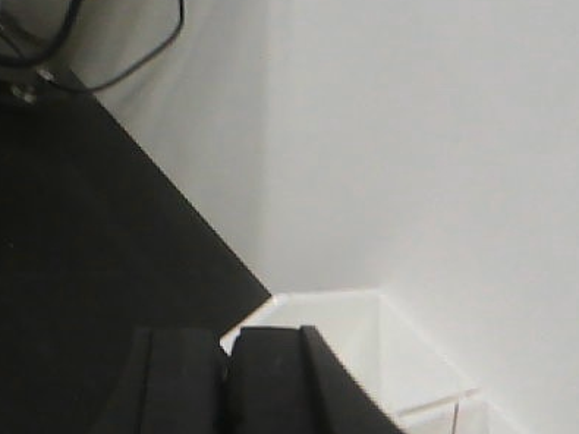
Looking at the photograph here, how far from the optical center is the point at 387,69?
0.869 metres

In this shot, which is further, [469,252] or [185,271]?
[185,271]

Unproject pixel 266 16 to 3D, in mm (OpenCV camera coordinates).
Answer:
(-32, -274, 983)

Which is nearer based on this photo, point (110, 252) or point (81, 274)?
point (81, 274)

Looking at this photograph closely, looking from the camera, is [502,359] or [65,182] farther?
[65,182]

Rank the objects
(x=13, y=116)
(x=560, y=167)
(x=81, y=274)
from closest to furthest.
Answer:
(x=560, y=167)
(x=81, y=274)
(x=13, y=116)

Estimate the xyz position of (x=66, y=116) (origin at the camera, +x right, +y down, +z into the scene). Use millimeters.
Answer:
(-368, -166, 1169)

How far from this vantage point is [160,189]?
111.6 centimetres

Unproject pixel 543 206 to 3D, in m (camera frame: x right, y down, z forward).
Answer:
(0.253, -0.012, 0.759)

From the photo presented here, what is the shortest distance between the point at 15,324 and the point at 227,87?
0.478 m

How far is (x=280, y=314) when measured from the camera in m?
0.749

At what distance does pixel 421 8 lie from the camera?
2.773ft

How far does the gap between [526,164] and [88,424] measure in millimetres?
499

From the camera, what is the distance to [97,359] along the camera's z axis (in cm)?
70.5

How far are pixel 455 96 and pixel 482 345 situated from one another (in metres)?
0.270

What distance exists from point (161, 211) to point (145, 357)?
96.8 cm

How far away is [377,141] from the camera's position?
87.5cm

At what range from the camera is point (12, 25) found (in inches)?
39.56

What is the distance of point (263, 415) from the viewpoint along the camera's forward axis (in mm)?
95

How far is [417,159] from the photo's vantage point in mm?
843

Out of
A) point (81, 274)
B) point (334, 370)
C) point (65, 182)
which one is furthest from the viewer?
point (65, 182)

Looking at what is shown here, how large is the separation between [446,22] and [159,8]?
0.485 meters

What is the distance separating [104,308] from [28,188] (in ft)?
0.756
